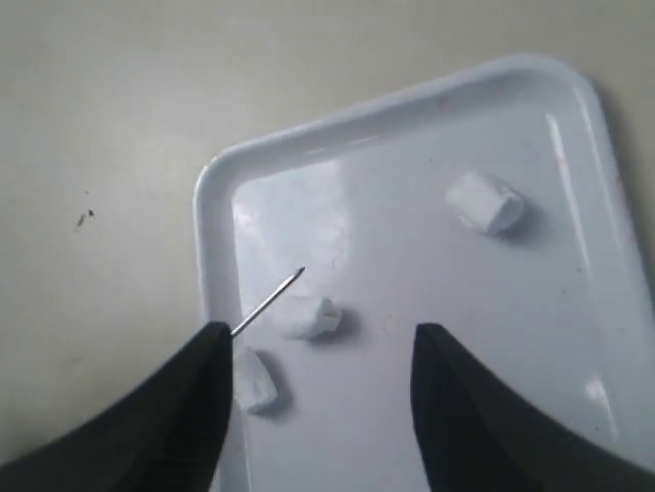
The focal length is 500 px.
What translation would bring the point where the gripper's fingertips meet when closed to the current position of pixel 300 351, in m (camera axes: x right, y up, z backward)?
(-0.011, -0.028, -0.118)

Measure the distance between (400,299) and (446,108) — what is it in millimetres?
87

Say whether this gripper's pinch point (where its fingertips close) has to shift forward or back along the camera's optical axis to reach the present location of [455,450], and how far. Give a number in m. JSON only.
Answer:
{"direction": "back", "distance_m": 0.032}

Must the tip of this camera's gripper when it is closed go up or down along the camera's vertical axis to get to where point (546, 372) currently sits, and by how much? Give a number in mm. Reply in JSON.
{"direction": "down", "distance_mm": 26}

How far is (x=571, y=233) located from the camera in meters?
0.20

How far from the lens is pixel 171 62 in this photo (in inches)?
11.71

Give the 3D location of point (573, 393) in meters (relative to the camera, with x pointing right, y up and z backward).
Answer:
(0.094, -0.064, -0.194)

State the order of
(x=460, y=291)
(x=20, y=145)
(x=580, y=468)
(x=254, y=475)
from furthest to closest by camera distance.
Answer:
(x=20, y=145), (x=254, y=475), (x=460, y=291), (x=580, y=468)

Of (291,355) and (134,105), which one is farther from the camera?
(134,105)

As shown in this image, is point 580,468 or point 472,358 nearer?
point 580,468

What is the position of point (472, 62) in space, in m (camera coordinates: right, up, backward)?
(0.065, 0.072, -0.226)

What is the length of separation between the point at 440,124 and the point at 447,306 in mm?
80

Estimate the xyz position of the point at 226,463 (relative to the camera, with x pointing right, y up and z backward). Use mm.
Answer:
(-47, -113, -241)

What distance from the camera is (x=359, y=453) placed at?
221 millimetres

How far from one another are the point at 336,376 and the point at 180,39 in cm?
21.0

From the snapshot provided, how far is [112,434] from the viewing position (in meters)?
0.07

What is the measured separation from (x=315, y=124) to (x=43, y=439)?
238mm

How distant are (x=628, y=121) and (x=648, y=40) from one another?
33mm

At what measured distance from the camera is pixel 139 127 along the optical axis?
300 mm

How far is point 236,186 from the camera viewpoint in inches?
10.41

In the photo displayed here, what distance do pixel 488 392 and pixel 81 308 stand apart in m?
0.27

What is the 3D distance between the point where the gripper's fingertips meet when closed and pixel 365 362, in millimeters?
111

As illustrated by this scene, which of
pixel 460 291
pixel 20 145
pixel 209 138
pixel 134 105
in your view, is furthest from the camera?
pixel 20 145

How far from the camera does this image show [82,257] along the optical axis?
0.989ft

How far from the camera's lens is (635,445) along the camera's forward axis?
183 mm

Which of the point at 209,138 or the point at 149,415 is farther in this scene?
the point at 209,138

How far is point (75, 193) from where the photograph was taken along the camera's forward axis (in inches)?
12.26
